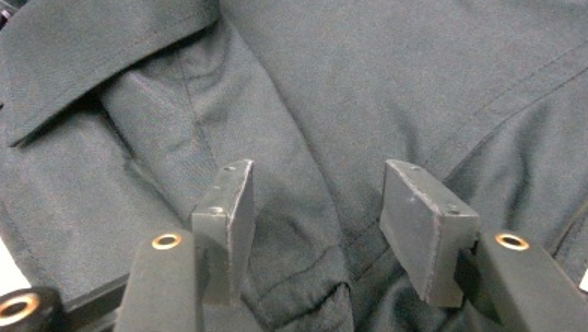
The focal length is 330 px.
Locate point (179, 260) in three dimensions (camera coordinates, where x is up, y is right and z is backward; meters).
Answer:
(-0.018, -0.022, -0.062)

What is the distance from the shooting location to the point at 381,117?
0.17 metres

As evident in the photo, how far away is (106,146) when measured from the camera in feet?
0.56

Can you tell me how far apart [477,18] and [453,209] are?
5.41 inches

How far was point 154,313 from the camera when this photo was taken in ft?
0.17

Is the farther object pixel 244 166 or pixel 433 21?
pixel 433 21

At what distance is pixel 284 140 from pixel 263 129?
1.3cm

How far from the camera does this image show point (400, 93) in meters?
0.17

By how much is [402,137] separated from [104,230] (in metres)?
0.15

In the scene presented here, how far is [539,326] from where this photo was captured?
1.90 inches

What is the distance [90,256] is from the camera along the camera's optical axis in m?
0.14

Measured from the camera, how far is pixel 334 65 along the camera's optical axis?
0.579 feet

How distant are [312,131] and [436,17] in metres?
0.09

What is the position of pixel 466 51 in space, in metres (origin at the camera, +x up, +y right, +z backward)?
(0.057, 0.086, -0.163)

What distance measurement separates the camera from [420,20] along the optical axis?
0.17 meters

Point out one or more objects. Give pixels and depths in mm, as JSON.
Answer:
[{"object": "pointed collar", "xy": [107, 47], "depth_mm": 171}]

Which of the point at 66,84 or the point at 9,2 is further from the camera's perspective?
the point at 9,2

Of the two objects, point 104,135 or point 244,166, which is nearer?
point 244,166
